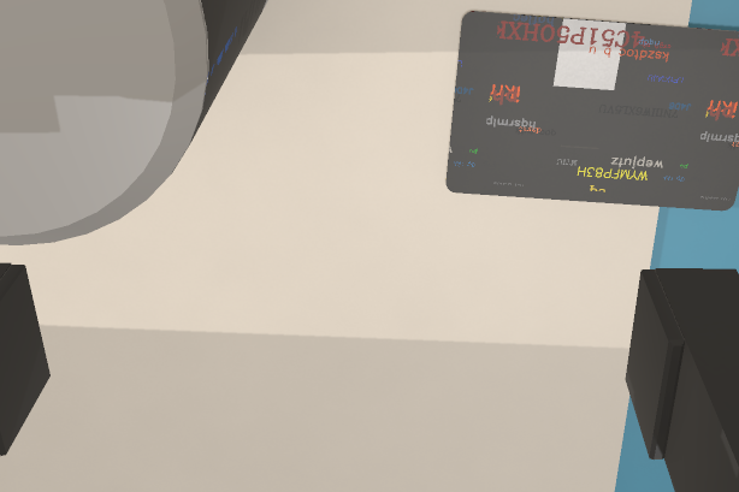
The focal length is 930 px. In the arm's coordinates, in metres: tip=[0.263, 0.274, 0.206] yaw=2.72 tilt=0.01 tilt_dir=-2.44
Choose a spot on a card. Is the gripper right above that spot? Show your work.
Card: at (604, 110)
Going straight down, the gripper lands at: (380, 4)
Error right in the image ≈ 0.062 m
Error up in the image ≈ -0.029 m
Image right, in the arm's axes = (cos(yaw), sin(yaw)) = (cos(2.72), sin(2.72)) = (-0.912, 0.409)
Image up, in the arm's axes = (-sin(yaw), cos(yaw)) = (-0.409, -0.912)
Move = error right × image right + error up × image up = 0.062 × (-0.912, 0.409) + (-0.029) × (-0.409, -0.912) = (-0.045, 0.052) m
Goal = tip + move = (0.263, 0.274) + (-0.045, 0.052) = (0.218, 0.326) m
Distance to move = √((-0.045)² + 0.052²) = 0.069 m
Lined up (within 0.02 m)? 0.069 ≥ 0.02, so no
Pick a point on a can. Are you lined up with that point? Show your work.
Can: at (70, 75)
Going straight down, the gripper lands at: (380, 4)
Error right in the image ≈ -0.044 m
Error up in the image ≈ 0.018 m, ignoring height (the point only appears below the landing spot because of the viewpoint)
Image right, in the arm's axes = (cos(yaw), sin(yaw)) = (cos(2.72), sin(2.72)) = (-0.912, 0.409)
Image up, in the arm's axes = (-sin(yaw), cos(yaw)) = (-0.409, -0.912)
Move = error right × image right + error up × image up = -0.044 × (-0.912, 0.409) + 0.018 × (-0.409, -0.912) = (0.033, -0.034) m
Goal = tip + move = (0.263, 0.274) + (0.033, -0.034) = (0.296, 0.240) m
Distance to move = √(0.033² + (-0.034)²) = 0.047 m
Lined up (within 0.02 m)? 0.047 ≥ 0.02, so no
